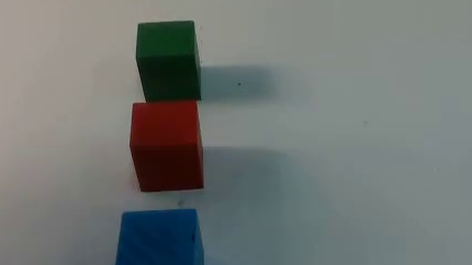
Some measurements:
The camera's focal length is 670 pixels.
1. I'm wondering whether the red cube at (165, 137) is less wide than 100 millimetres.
Yes
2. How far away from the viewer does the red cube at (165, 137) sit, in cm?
I'd say 50 centimetres.
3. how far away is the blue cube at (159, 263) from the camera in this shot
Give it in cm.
It's 42 centimetres away.
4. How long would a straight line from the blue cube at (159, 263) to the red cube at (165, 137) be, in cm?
Straight line: 12 centimetres.
